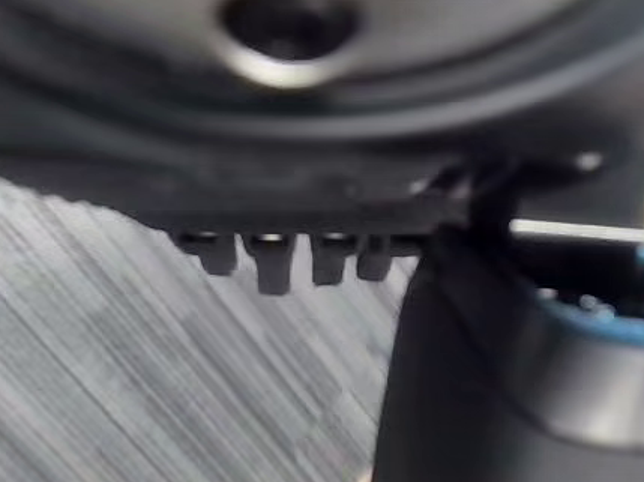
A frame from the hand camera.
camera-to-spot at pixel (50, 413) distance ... 47 centimetres
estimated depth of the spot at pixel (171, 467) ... 52 centimetres
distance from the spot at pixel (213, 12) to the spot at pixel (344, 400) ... 65 centimetres
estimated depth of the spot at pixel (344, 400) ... 65 centimetres
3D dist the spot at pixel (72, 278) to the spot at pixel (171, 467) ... 26 centimetres
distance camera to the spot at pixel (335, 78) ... 6 centimetres
